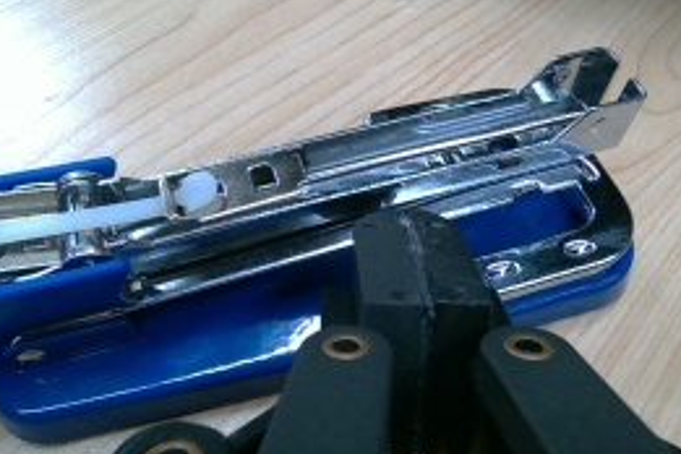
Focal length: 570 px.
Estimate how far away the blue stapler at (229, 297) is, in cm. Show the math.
True size ≈ 4.3 cm
Edge pixels: (203, 167), (250, 394)
Size in the image = sqrt((250 - 203)^2 + (394 - 167)^2) = 232 px
Depth = focal length * true size / size in the image = 570 * 4.3 / 232 = 10.6 cm
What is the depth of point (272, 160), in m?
0.10
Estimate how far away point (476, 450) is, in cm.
7.0
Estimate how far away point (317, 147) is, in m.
0.11
